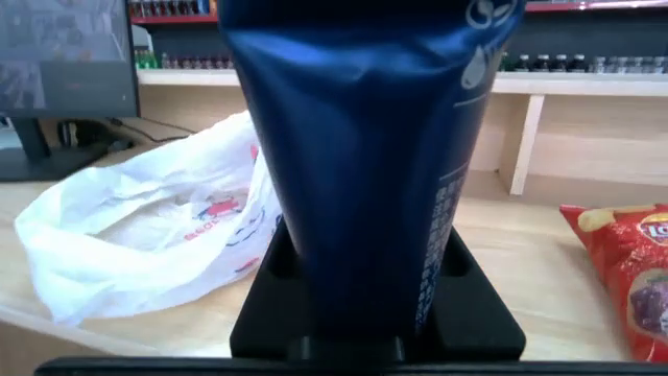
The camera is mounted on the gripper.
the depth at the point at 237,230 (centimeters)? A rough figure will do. about 32 cm
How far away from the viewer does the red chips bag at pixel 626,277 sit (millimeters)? about 292 mm
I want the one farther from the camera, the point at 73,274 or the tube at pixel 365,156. the point at 73,274
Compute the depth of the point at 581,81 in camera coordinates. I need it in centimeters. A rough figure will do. about 46 cm
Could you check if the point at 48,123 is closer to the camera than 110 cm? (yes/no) yes
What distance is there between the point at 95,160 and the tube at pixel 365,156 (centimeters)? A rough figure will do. about 83 cm
